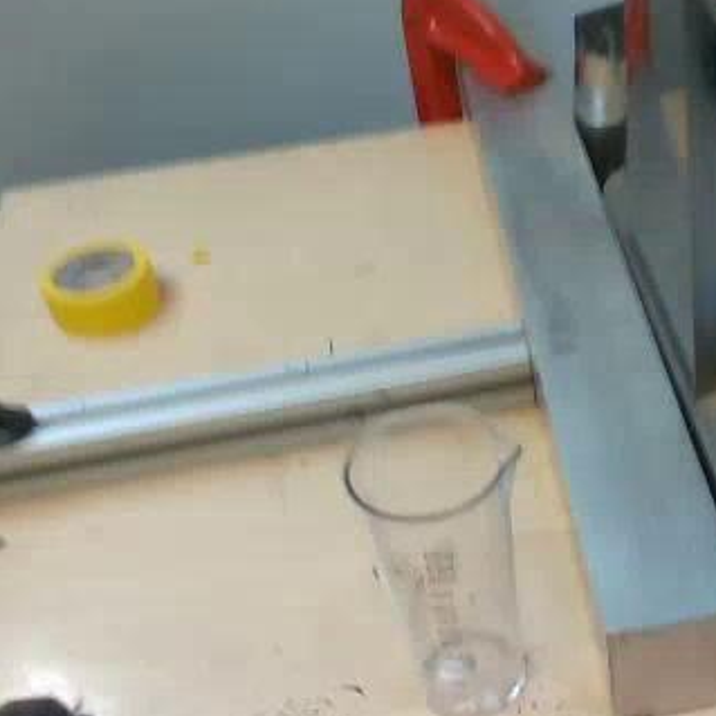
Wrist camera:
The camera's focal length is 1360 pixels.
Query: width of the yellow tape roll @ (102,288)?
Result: 0.054 meters.
